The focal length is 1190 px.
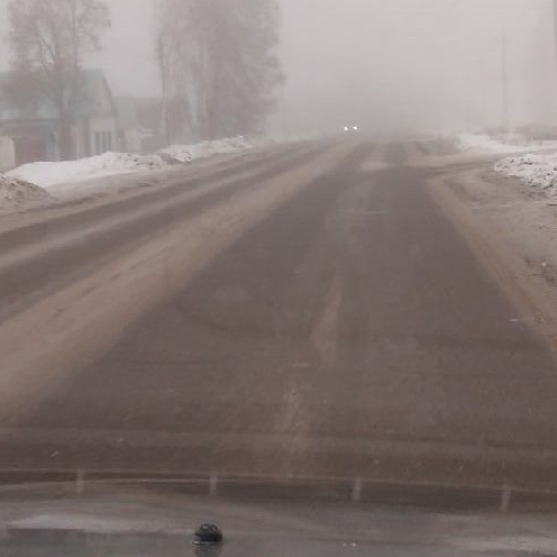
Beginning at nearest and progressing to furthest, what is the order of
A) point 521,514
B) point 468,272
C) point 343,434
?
point 521,514 → point 343,434 → point 468,272

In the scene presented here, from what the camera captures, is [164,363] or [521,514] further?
[164,363]

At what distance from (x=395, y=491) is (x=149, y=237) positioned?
1197cm

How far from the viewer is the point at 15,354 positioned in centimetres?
863

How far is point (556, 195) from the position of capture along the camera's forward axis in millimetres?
20680

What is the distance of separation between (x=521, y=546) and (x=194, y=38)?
228ft

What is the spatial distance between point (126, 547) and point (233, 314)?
6.65 meters

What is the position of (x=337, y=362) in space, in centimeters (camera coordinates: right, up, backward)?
(40, -56, -815)

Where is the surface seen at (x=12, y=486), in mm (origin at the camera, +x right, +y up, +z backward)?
(-1038, -807, -4800)

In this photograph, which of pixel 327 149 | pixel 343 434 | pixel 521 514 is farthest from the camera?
pixel 327 149

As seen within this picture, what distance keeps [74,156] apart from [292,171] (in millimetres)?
43190

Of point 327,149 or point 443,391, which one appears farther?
point 327,149

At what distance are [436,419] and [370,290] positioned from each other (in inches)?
180

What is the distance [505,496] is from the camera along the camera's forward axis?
15.6ft

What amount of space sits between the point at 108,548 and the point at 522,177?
914 inches

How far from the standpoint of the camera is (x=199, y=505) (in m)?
4.21

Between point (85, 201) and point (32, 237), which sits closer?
point (32, 237)

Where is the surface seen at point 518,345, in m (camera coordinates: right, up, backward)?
(1.70, -0.47, -8.48)

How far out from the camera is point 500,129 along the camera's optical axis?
74.2 metres

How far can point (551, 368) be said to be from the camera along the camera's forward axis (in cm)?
775

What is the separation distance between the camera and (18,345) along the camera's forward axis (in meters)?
8.96

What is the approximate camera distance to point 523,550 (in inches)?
133

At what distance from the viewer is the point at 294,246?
48.2 ft
